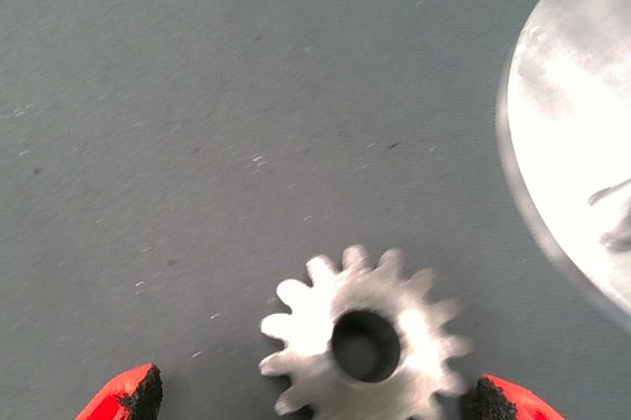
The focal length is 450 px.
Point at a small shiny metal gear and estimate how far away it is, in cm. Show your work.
Pixel: (352, 404)
Opposite edges: (282, 415), (427, 302)
Span in pixels = sqrt((427 - 282)^2 + (415 - 302)^2) = 184 px
Actual span ≈ 3.8 cm
Depth = focal length * actual span / span in pixels = 450 * 3.8 / 184 = 9.3 cm
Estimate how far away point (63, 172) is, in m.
0.122
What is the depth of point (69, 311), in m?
0.113
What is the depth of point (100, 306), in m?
0.113
